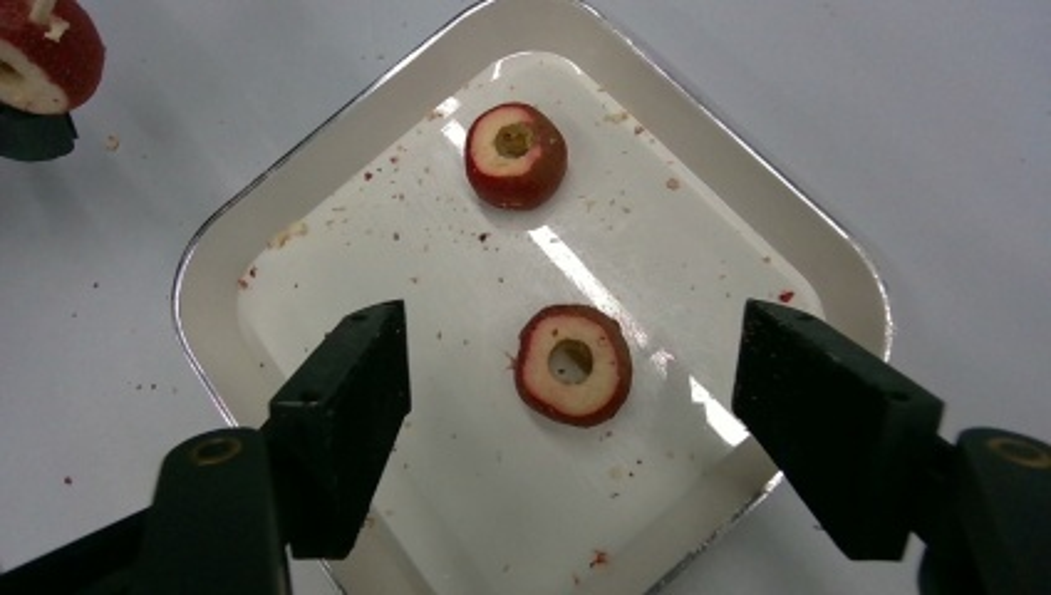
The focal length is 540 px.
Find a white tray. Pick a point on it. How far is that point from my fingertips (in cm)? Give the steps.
Where the fingertips would meet: pixel (567, 328), depth ≈ 11.2 cm
White tray: pixel (526, 504), depth ≈ 14.2 cm
Ahead = object depth - fingertip depth = 14.2 - 11.2 = 3.0 cm
Right of the fingertips ≈ -0.8 cm
Down from the fingertips ≈ 4.8 cm
Total distance = sqrt(ahead^2 + right^2 + down^2) = sqrt(3.0^2 + (-0.8)^2 + 4.8^2) = 5.7 cm
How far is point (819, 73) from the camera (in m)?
0.162
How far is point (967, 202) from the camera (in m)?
0.148
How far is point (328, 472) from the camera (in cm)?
6.7
